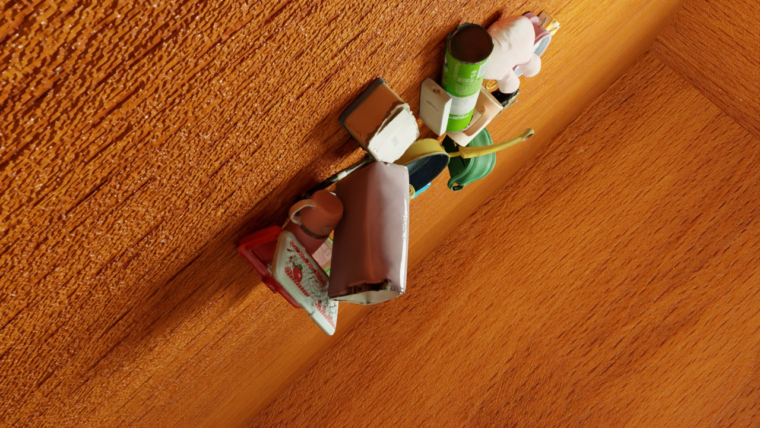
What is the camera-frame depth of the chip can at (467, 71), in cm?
90.0
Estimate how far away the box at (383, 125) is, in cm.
80.1
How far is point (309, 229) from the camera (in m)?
0.847
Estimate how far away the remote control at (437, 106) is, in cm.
92.5
